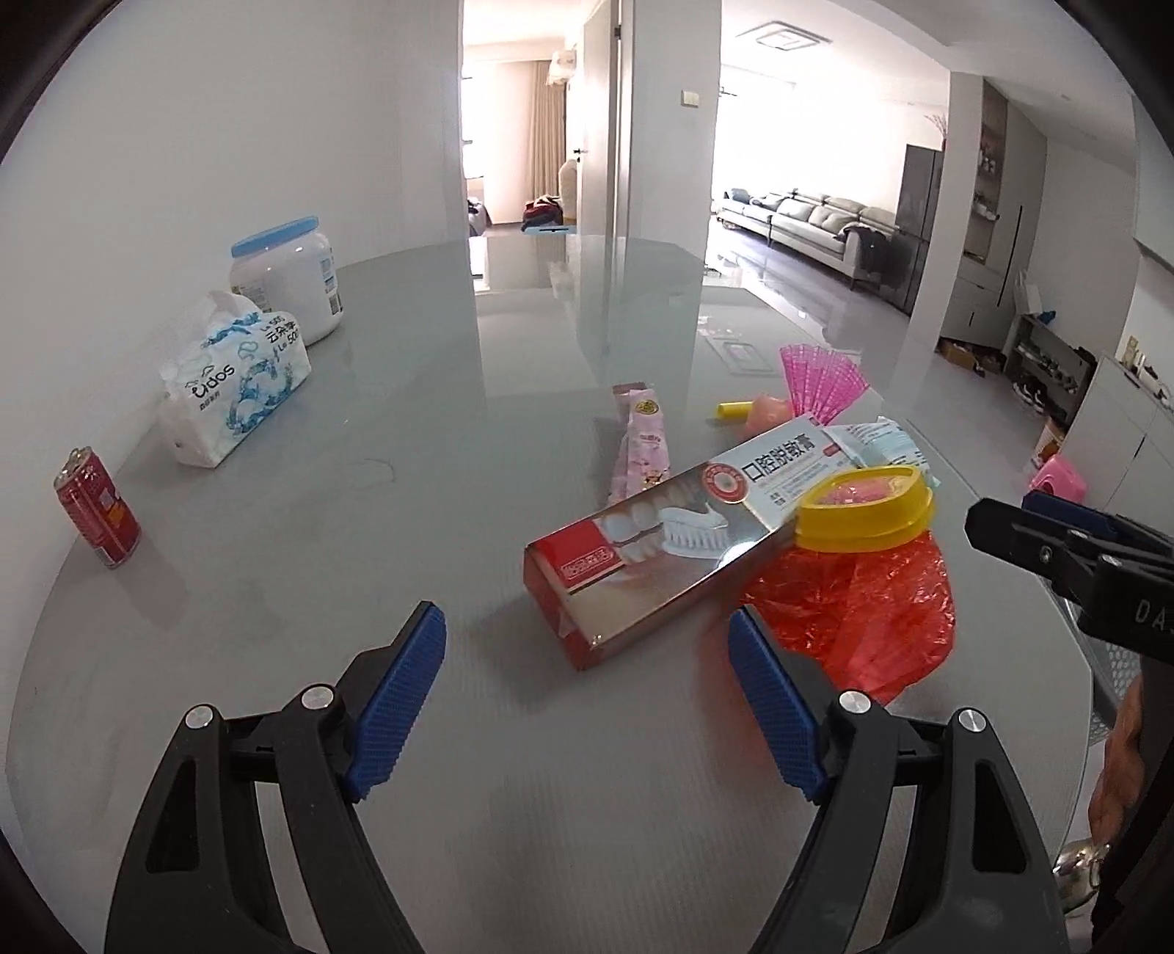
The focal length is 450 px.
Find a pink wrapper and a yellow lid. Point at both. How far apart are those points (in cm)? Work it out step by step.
Pink wrapper: at (646, 448), depth ~ 26.9 cm
Yellow lid: at (863, 511), depth ~ 16.6 cm
Gap across the image ~ 8.8 cm
Depth gap = 26.9 - 16.6 = 10.3 cm
Total distance = sqrt(gap across the image**2 + depth gap**2) = sqrt(8.8**2 + 10.3**2) = 13.5 cm
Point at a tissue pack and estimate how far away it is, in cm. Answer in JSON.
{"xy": [235, 379], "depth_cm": 29.1}
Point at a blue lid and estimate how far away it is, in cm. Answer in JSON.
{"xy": [275, 236], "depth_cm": 36.9}
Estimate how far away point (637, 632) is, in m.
0.18
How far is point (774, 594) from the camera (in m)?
0.18
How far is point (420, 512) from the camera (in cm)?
26.2
